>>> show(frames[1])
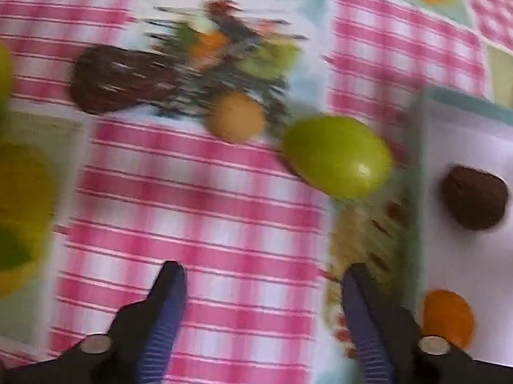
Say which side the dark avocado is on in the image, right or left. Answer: left
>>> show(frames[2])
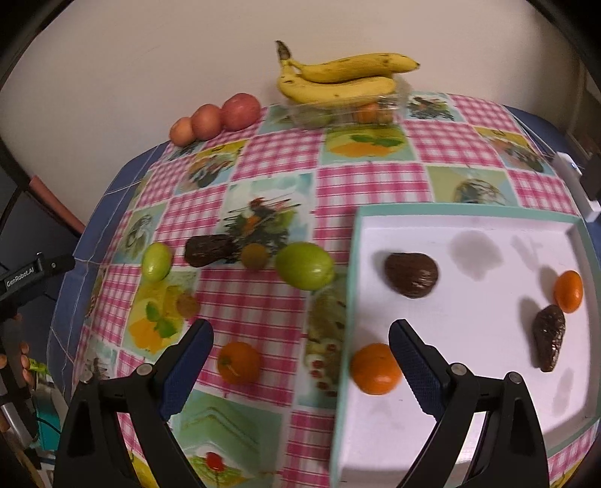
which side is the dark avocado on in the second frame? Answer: left
